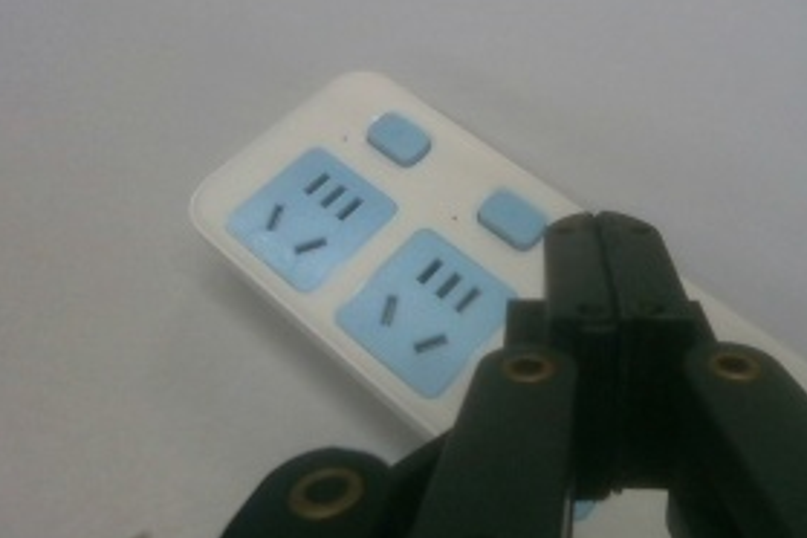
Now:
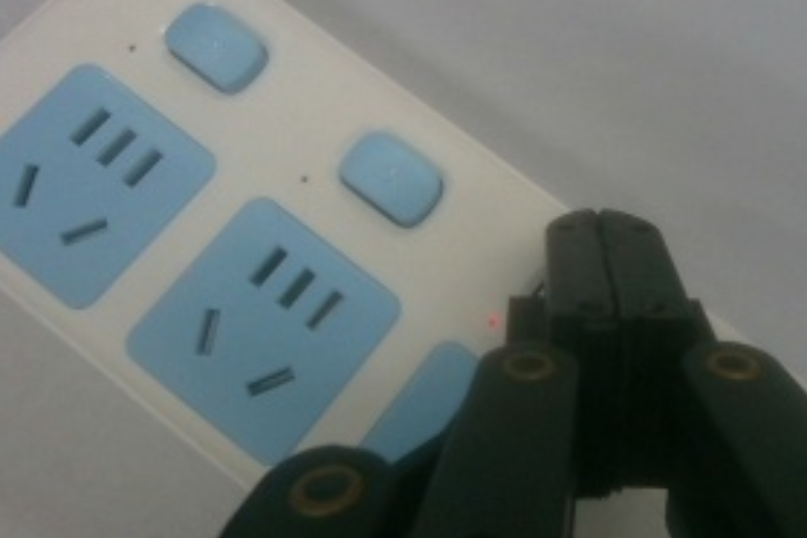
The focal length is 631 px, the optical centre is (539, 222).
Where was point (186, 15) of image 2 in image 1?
[380, 120]
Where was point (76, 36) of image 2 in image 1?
[310, 131]
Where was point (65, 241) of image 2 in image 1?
[297, 252]
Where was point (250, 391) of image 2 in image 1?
[416, 350]
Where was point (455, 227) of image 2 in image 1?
hidden
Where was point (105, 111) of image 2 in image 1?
[326, 174]
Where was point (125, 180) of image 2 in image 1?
[338, 216]
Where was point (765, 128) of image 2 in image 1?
[763, 214]
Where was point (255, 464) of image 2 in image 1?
[418, 397]
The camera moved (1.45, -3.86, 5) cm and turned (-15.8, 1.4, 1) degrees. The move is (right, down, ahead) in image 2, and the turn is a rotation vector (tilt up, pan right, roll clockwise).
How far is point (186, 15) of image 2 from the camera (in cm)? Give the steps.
In image 1: (380, 120)
Lens distortion: small
Without the rotation = (380, 120) rotated by (15.8, -1.4, -1) degrees = (345, -70)
Shift in x = 345 - 186 = 159 px
Pixels from centre = 345 - 539 = -194 px
Depth = (focal length * move right - pixels from centre * move ahead) / shift = (631 * 1.45 - (-194) * 5) / 159 = (914.95 - (-970)) / 159 = 1884.95 / 159 = 11.9 cm
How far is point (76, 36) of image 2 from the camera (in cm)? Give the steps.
In image 1: (310, 131)
Lens distortion: small
Without the rotation = (310, 131) rotated by (15.8, -1.4, -1) degrees = (269, -56)
Shift in x = 269 - 76 = 193 px
Pixels from centre = 269 - 539 = -270 px
Depth = (focal length * move right - pixels from centre * move ahead) / shift = (631 * 1.45 - (-270) * 5) / 193 = (914.95 - (-1350)) / 193 = 2264.95 / 193 = 11.7 cm
